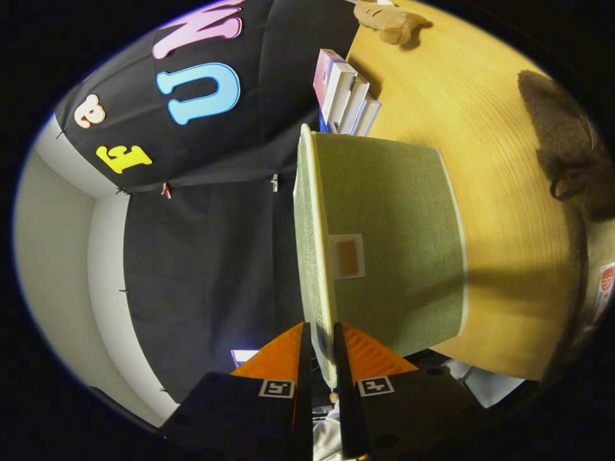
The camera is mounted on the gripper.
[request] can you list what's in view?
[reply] green fabric bin, books, plush-looking items, colorful letters, black cloth, wooden table, gripper
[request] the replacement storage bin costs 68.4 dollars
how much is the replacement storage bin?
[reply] 68.4 dollars
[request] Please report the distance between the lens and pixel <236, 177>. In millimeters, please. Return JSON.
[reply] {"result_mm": 1117}
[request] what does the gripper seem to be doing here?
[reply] gripping the edge of a fabric bin
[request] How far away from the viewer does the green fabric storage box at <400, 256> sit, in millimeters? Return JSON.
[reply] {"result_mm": 173}
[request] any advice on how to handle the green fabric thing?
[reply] pinch it firmly by the rim and move it slowly so the soft sides don't fold.
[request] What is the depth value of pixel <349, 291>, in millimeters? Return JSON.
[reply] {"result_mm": 163}
